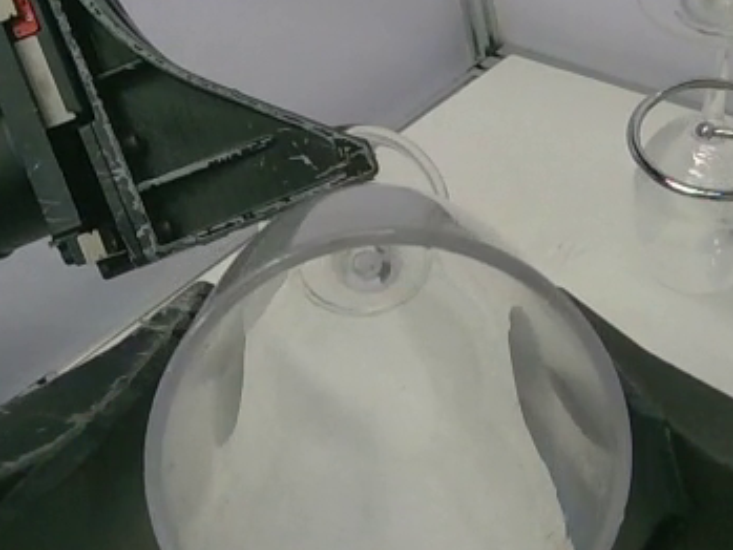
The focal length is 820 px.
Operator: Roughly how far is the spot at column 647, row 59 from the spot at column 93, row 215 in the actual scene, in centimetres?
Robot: Somewhere around 72.9 cm.
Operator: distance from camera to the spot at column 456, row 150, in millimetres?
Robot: 853 mm from the camera.
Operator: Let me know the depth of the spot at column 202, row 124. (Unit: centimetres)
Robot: The camera is 26.8 cm from the spot at column 202, row 124.
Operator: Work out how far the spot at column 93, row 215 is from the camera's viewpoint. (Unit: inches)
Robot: Approximately 10.2 in.
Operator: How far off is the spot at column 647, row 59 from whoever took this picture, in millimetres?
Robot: Approximately 842 mm.
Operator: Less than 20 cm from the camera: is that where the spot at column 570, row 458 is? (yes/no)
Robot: Yes
